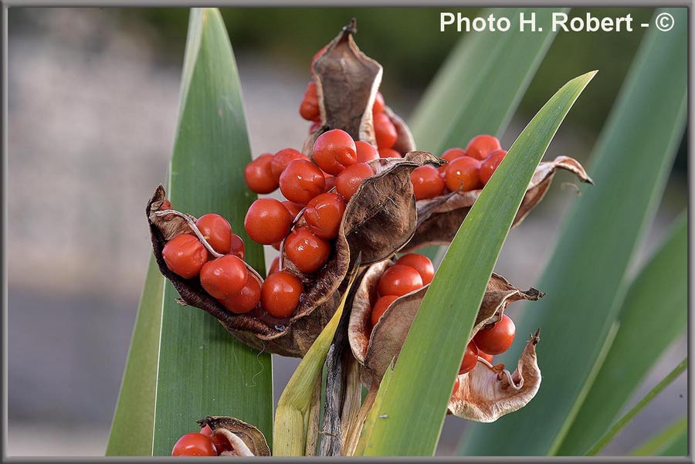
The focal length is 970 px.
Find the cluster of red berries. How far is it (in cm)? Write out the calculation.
Location: (459, 168)
Opposite edges: (414, 191), (501, 148)
Apparent span = sqrt((501 - 414)^2 + (191 - 148)^2) = 97 px
Actual span ≈ 1.9 cm
Depth = focal length * actual span / apparent span = 970 * 1.9 / 97 = 19.0 cm
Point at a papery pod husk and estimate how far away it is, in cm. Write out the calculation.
Location: (323, 288)
Opposite edges: (188, 304), (439, 163)
Apparent span = sqrt((439 - 188)^2 + (304 - 163)^2) = 288 px
Actual span ≈ 5.2 cm
Depth = focal length * actual span / apparent span = 970 * 5.2 / 288 = 17.5 cm
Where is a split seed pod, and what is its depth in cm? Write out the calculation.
Location: (459, 204)
Opposite edges: (403, 250), (582, 167)
Apparent span = sqrt((582 - 403)^2 + (250 - 167)^2) = 197 px
Actual span ≈ 3.9 cm
Depth = focal length * actual span / apparent span = 970 * 3.9 / 197 = 19.2 cm
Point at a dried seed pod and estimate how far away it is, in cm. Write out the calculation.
Location: (403, 318)
Opposite edges: (349, 335), (540, 292)
Apparent span = sqrt((540 - 349)^2 + (335 - 292)^2) = 196 px
Actual span ≈ 3.4 cm
Depth = focal length * actual span / apparent span = 970 * 3.4 / 196 = 16.8 cm
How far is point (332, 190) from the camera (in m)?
0.175
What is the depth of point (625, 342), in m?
0.265
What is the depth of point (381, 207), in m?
0.170
